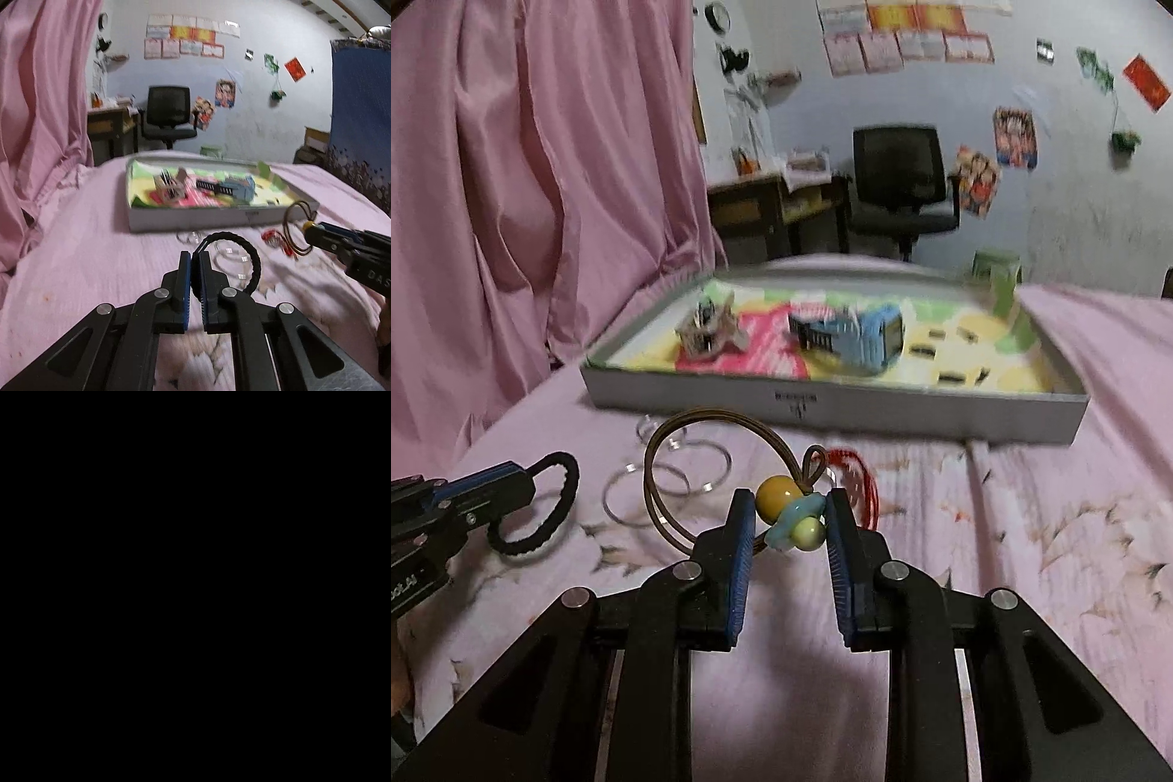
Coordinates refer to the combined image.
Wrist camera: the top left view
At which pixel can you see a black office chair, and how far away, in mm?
(169, 115), 1781 mm

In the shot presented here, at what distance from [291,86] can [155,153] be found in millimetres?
2521

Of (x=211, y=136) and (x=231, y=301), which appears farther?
(x=211, y=136)

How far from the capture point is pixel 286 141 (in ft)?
7.88

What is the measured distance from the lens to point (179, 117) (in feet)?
5.97

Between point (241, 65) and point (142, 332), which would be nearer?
point (142, 332)

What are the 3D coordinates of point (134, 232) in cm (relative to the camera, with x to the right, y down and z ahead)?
(-7.2, 4.3, 20.7)

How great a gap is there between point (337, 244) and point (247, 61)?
2.50m

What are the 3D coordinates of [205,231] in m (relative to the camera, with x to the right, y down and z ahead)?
(0.013, 0.045, 0.229)

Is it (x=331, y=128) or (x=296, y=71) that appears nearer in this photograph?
(x=331, y=128)

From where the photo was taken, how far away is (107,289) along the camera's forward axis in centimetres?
12.7

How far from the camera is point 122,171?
1.345ft

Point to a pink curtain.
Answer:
(22, 115)

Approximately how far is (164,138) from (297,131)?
2.02 m

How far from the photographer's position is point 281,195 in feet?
1.27

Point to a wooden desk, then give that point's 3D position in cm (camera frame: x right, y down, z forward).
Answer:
(110, 120), at (-46.0, -42.0, 87.6)

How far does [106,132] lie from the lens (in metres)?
0.90

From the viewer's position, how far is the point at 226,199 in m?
0.33

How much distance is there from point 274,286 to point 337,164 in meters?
1.47

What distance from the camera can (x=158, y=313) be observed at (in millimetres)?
60
